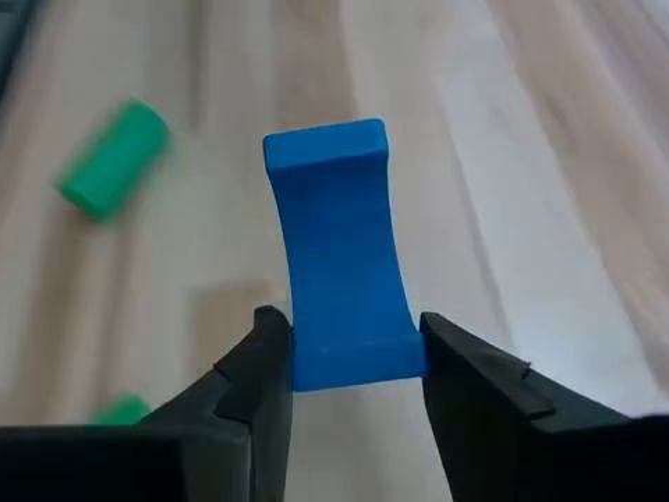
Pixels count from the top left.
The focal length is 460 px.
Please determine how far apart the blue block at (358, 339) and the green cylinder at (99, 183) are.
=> 17.9 centimeters
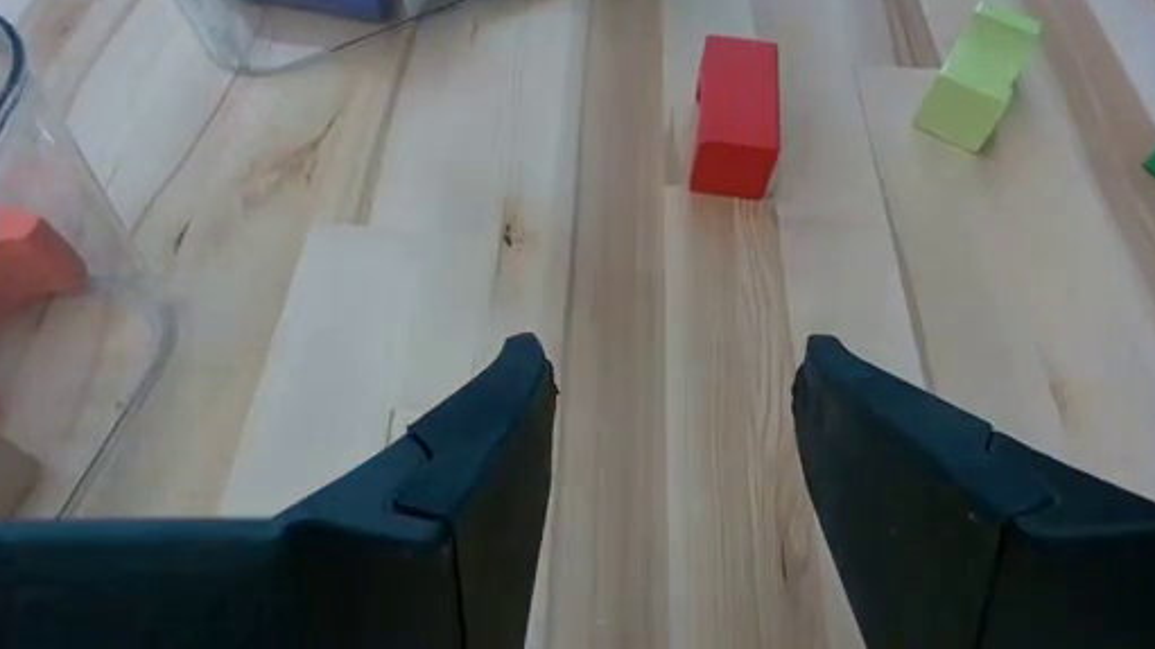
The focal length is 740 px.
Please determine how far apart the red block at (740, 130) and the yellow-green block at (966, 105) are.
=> 10.3 centimeters
